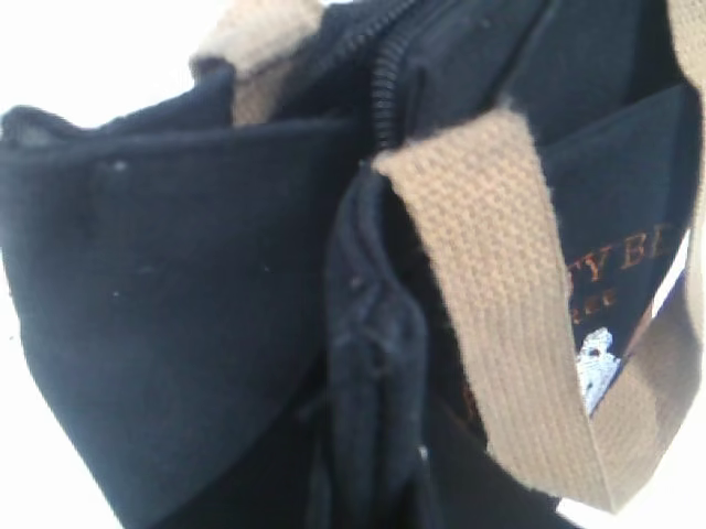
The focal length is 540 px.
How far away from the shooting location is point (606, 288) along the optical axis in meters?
0.185

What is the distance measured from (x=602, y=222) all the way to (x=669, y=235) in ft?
0.109

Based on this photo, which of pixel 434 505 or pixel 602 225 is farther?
pixel 602 225

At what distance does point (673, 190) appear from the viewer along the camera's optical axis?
0.593 ft

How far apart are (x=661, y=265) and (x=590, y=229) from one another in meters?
0.040

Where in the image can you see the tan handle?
(519, 299)

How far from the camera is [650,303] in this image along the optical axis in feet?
0.647

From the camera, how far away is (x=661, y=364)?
0.693 feet

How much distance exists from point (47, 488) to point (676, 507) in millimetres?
239

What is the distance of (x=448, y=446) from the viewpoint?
8.1 cm

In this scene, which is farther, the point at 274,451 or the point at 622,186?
the point at 622,186

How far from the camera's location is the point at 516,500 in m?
0.068

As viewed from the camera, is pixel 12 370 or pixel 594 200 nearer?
pixel 594 200

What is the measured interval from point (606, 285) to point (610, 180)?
0.038m

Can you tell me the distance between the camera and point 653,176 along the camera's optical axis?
17.5 centimetres

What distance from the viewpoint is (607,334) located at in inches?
7.63

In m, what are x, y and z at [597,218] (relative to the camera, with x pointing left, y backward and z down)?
(-0.076, -0.171, -0.010)

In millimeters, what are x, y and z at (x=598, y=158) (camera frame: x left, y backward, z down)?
(-72, -163, -27)
